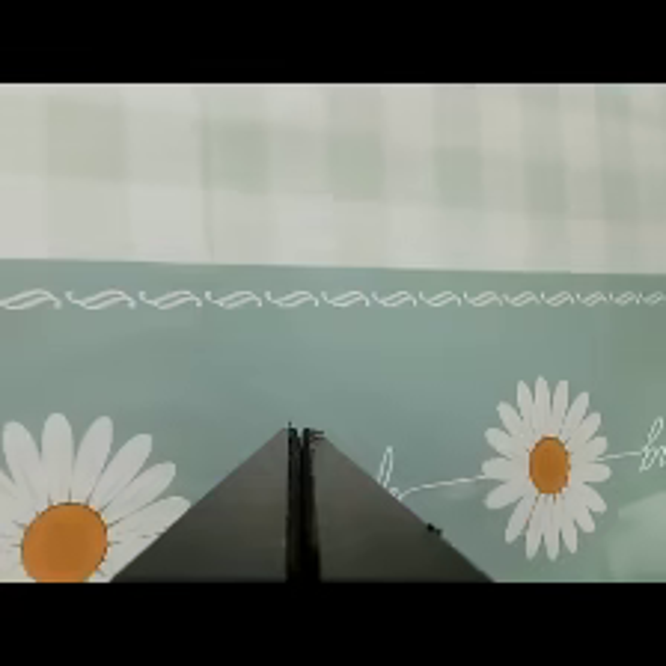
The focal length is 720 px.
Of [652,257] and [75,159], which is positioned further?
[652,257]

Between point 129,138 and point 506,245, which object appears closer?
point 129,138

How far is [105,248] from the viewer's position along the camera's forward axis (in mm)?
343

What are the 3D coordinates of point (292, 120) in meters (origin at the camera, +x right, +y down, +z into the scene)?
(-0.010, -0.125, 0.396)

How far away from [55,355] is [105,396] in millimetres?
30

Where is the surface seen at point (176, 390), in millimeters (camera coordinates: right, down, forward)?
(-66, 23, 355)

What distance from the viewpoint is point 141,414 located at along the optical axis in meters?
0.34

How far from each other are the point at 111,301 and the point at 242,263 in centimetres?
7.3

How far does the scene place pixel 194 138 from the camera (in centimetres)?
36.8

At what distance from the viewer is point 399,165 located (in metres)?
0.43

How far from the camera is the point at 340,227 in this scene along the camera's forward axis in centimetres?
40.8

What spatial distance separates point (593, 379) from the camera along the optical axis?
50.3 cm

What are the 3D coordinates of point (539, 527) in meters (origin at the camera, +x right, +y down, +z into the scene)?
(0.150, 0.120, 0.466)

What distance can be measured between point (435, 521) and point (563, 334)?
6.47 inches

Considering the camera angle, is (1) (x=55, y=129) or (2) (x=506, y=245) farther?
(2) (x=506, y=245)

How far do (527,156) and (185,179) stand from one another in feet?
0.80

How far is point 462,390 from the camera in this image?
0.44 m

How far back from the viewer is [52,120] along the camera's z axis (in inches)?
13.14

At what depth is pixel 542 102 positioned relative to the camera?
0.49 m

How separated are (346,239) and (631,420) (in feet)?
0.88

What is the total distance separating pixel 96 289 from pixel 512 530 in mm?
295
